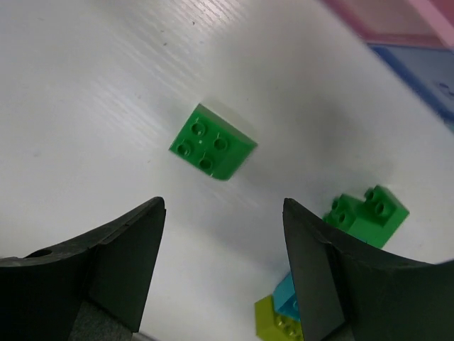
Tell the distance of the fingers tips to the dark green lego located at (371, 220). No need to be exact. Approximately 10cm.
